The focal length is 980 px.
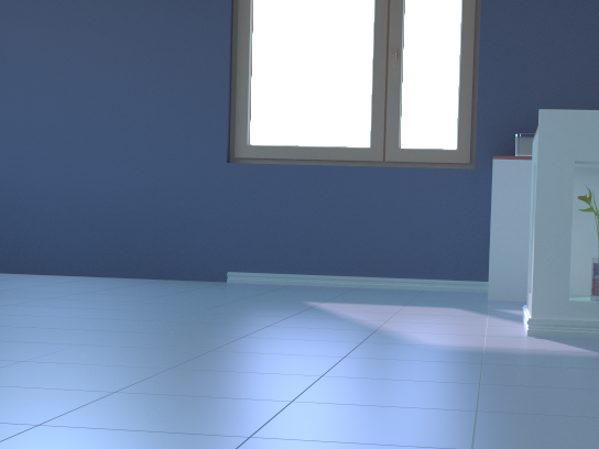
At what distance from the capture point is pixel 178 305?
14.0ft

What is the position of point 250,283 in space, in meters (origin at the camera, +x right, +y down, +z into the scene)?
(-0.29, 0.35, 5.86)

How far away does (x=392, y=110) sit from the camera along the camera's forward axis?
5.74 meters

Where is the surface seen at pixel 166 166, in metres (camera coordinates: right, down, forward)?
(-0.79, -0.34, 5.97)

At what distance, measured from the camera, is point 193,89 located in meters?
5.94

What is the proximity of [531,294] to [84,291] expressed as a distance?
2399mm

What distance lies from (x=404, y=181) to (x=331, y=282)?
0.73m

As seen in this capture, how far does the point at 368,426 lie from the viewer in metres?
1.81

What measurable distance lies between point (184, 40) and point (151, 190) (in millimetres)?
919

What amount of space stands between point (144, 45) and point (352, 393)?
167 inches

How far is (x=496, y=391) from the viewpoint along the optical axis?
7.29ft

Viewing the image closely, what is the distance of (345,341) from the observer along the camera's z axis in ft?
10.2

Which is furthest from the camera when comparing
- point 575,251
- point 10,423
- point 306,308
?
point 306,308

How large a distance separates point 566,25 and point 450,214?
125 cm

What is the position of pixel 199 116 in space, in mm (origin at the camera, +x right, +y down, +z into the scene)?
(-587, -643, 5932)

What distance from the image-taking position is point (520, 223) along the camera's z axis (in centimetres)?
496

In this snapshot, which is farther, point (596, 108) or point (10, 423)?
point (596, 108)

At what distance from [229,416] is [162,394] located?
0.90 ft

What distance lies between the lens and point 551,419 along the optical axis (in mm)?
1897

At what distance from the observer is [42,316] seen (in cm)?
369

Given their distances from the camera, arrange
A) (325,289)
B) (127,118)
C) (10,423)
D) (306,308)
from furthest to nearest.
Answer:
(127,118), (325,289), (306,308), (10,423)

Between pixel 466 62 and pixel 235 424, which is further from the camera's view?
pixel 466 62

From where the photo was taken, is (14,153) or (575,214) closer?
(575,214)
